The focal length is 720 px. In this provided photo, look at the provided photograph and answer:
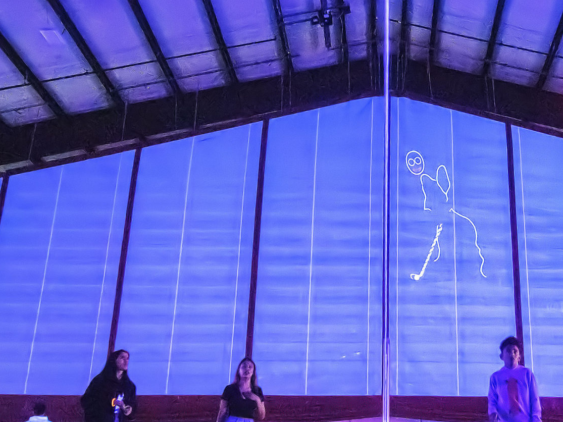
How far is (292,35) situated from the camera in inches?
371

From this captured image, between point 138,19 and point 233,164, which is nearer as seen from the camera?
point 138,19

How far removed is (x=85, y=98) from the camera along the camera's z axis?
9.80m

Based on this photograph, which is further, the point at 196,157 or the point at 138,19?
the point at 196,157

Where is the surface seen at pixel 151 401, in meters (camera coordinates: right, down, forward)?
(-1.54, 2.31, 8.88)

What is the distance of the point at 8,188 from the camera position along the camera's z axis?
33.8ft

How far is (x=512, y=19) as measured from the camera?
27.3 feet

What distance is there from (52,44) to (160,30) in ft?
3.90

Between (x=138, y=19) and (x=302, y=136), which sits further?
(x=302, y=136)

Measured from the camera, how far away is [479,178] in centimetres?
950

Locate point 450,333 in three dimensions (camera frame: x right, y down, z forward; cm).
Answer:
(213, 154, 881)

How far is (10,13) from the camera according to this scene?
8008 millimetres

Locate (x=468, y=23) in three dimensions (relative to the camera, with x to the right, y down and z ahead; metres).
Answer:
(2.31, -2.30, 8.76)

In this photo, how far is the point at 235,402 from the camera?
399 cm

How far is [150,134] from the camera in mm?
10118

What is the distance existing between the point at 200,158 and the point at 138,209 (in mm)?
1087

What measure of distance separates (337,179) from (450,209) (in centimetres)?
159

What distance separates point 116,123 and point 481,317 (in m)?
5.46

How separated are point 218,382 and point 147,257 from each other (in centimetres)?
194

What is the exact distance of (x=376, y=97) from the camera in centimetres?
1037

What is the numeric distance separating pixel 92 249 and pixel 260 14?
3.75 m
